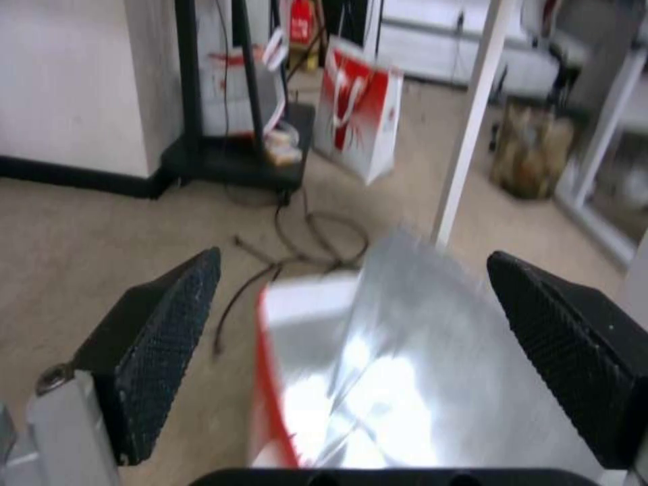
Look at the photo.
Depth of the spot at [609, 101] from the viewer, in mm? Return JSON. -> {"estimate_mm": 1089}
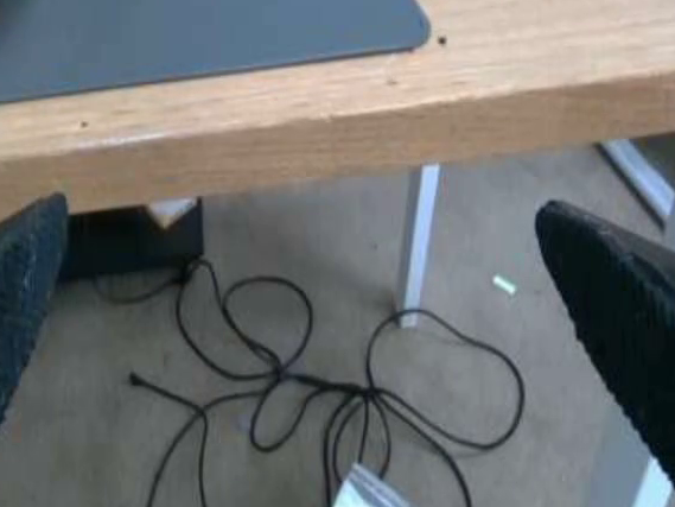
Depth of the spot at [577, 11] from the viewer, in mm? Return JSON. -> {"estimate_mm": 244}
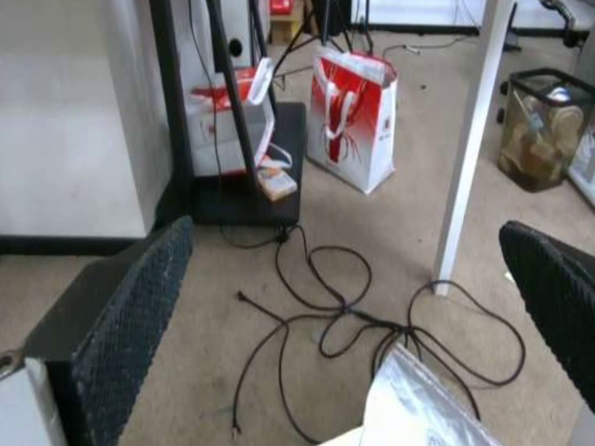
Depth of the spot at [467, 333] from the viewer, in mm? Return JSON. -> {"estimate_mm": 881}
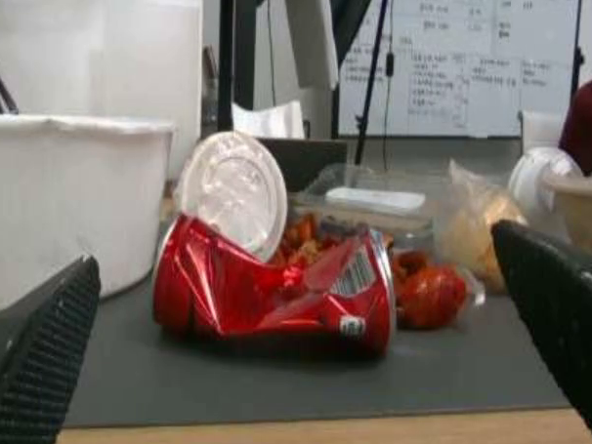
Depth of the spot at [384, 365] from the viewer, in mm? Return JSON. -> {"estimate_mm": 262}
